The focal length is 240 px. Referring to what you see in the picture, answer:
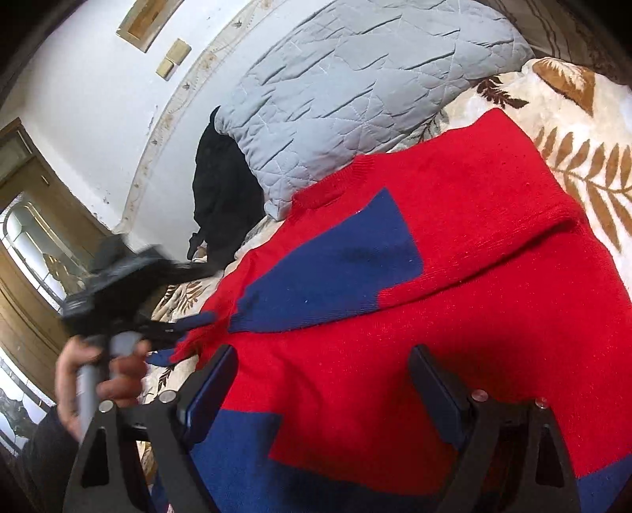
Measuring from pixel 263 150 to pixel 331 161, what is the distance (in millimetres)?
123

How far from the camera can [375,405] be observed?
106 millimetres

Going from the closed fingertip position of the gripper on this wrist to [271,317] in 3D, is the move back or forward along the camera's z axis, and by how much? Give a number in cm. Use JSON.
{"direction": "forward", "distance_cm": 8.2}

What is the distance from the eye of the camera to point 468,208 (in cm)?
12.0

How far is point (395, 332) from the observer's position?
0.127 metres

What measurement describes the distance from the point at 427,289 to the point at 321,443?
0.339ft

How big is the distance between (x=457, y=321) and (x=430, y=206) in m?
0.080

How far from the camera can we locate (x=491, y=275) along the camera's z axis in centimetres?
10.1

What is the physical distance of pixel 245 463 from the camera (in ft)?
0.411

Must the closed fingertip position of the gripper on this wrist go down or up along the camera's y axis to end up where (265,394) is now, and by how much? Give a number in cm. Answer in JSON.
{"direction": "down", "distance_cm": 5.2}

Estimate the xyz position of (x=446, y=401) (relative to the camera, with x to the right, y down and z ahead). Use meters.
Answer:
(0.044, 0.044, 0.068)

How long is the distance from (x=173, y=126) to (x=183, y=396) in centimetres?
103.2

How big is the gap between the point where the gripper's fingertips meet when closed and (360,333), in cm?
2.7

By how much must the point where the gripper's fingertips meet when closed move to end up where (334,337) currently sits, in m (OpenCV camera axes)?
(0.008, 0.004, 0.027)

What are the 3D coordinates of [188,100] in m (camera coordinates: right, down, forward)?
(-0.484, -0.650, 0.608)

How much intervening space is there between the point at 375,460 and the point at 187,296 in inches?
25.98

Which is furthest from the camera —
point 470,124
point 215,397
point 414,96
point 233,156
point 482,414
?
point 233,156

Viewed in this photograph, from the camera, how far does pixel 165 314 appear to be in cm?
73.1

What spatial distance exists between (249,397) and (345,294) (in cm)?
11.4

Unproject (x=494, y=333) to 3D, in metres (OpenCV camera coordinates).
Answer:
(0.078, 0.026, 0.086)

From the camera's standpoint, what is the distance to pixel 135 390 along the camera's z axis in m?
0.131

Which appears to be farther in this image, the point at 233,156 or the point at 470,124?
the point at 233,156

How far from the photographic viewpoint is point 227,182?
505 mm

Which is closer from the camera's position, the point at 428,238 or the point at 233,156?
the point at 428,238

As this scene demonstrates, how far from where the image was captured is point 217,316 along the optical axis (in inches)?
12.15

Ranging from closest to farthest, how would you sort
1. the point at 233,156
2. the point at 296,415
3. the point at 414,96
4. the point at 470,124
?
the point at 296,415 → the point at 470,124 → the point at 414,96 → the point at 233,156

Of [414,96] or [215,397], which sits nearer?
[215,397]
